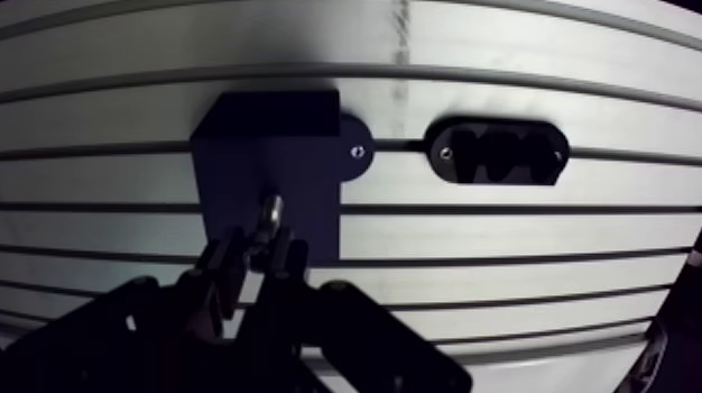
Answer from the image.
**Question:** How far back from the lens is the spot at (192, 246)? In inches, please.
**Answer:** 12.6 inches

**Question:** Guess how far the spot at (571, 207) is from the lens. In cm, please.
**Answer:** 31.7 centimeters

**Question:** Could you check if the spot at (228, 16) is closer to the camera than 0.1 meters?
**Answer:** No

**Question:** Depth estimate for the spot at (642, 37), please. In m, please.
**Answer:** 0.237 meters

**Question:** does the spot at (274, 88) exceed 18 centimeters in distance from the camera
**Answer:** Yes

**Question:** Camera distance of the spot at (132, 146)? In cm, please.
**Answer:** 28.1 centimeters

